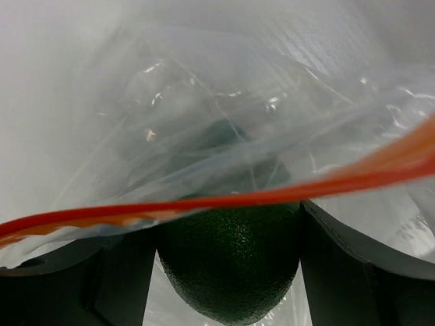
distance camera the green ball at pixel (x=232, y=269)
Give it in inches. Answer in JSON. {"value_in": 4.2}
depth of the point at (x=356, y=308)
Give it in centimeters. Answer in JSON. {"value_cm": 7.4}
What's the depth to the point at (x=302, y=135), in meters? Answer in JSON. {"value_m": 0.168}
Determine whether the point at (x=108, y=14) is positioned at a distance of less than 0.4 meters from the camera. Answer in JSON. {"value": true}
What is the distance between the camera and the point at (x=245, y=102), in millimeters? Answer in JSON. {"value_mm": 164}
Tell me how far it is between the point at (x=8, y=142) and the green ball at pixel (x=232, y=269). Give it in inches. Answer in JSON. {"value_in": 5.6}
